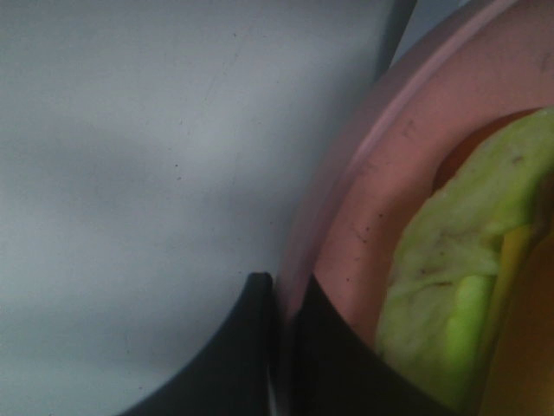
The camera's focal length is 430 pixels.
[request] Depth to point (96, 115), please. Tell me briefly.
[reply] About 7.0 inches.
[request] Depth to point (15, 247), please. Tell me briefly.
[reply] About 7.0 inches.
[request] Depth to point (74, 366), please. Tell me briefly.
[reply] About 7.9 inches.
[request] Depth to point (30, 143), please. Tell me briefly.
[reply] About 6.7 inches.
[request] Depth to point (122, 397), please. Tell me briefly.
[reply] About 8.4 inches.
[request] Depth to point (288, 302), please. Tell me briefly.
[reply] About 3.9 inches.
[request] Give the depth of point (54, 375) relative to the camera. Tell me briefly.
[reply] About 7.8 inches.
